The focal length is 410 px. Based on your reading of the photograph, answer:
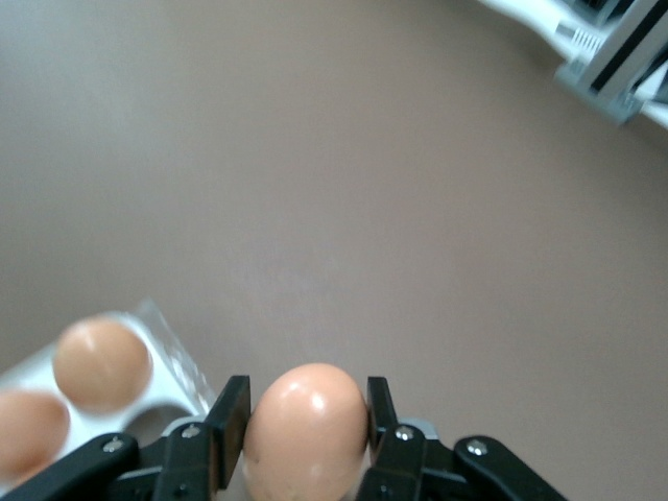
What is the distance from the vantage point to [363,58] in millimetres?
391

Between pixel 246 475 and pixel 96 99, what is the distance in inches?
13.13

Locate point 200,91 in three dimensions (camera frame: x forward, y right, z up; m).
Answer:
(0.352, -0.119, 0.141)

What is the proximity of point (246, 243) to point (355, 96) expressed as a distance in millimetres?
176

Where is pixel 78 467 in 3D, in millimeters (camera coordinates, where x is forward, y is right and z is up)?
(100, -64, -54)

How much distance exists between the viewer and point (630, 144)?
1.224 ft

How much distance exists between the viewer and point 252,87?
0.36 meters

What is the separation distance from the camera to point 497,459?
10.2cm

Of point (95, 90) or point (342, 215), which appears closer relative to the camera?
point (342, 215)

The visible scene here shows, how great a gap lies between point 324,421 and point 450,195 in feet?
0.78

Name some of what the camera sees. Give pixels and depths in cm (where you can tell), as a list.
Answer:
- egg (307, 428): 13.2 cm
- box (167, 351)

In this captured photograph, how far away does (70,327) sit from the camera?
0.824 ft

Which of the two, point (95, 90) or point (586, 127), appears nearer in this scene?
point (95, 90)

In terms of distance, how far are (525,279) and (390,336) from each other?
11.4 cm

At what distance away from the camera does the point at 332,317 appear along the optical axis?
270mm

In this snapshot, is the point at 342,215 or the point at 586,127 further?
the point at 586,127

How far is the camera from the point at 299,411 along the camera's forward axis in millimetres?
136

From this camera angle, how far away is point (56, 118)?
0.32m
